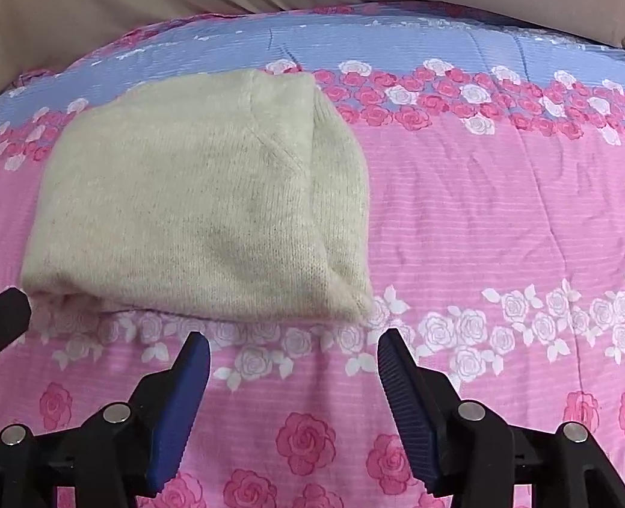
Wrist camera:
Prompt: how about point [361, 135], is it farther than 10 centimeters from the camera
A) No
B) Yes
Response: B

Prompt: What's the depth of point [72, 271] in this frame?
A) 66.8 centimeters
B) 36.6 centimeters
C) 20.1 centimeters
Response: C

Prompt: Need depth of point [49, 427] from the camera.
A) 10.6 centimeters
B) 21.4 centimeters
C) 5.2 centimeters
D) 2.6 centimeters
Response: B

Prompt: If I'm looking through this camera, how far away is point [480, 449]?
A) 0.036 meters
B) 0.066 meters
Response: B

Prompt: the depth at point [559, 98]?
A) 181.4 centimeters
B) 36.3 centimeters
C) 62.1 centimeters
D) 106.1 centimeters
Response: B

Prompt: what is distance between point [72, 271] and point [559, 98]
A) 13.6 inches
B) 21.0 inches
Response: B

